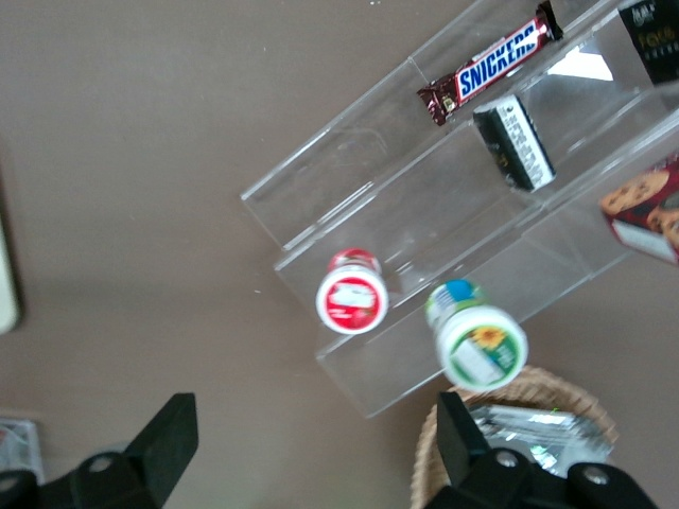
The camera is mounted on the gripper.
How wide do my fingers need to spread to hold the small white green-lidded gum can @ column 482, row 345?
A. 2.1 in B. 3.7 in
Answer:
A. 2.1 in
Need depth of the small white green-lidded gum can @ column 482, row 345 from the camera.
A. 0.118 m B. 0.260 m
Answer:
B. 0.260 m
